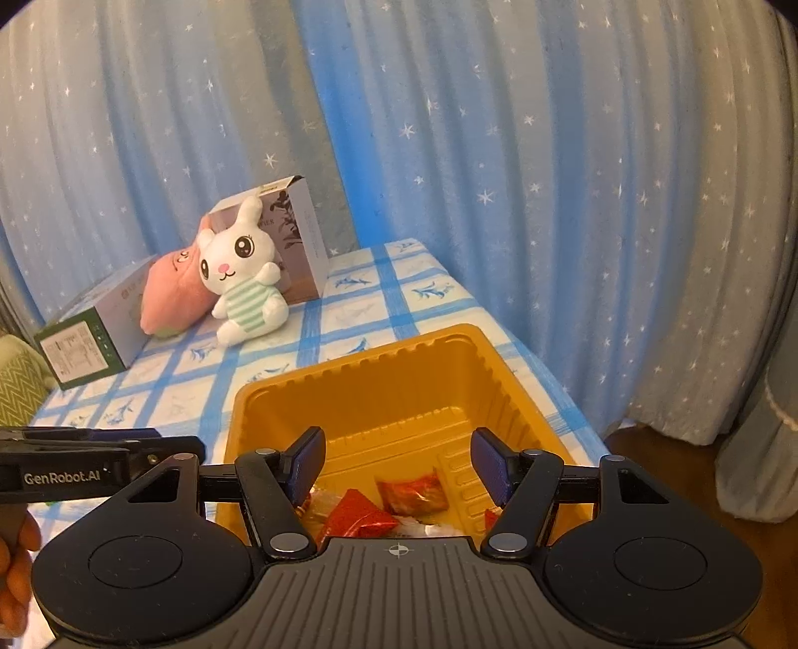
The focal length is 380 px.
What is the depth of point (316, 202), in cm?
67.5
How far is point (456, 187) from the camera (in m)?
0.651
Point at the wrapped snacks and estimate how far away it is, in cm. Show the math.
Location: (413, 493)
Edge pixels: (382, 501), (443, 491)
Span in pixels = √((443 - 382)² + (501 - 491)²) = 62 px
Physical span ≈ 4.4 cm
Distance from the camera = focal length × physical span / span in pixels = 380 × 4.4 / 62 = 27.0 cm
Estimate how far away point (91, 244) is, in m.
0.764
